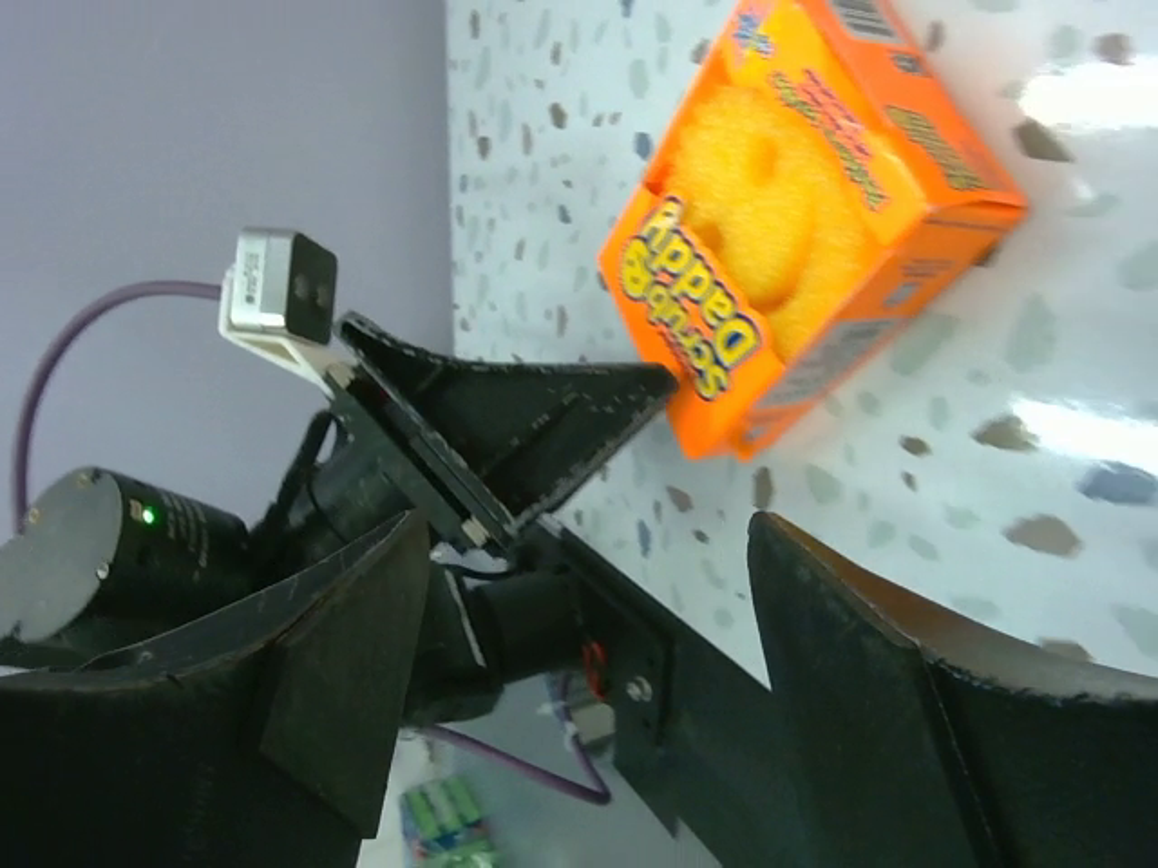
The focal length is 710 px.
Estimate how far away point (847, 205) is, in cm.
19.6
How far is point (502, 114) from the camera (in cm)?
47.0
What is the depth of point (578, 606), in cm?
43.0
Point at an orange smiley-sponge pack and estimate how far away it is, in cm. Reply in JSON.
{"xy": [818, 190], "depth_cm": 20.5}
